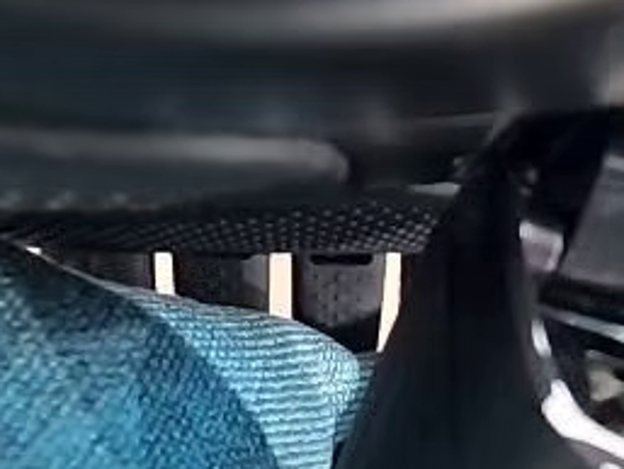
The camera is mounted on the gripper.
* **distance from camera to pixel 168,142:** 2.7 inches.
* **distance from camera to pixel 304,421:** 3.5 inches.
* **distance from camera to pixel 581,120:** 2.7 inches.
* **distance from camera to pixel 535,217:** 2.8 inches.
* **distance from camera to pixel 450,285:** 2.7 inches.
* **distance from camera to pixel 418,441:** 2.6 inches.
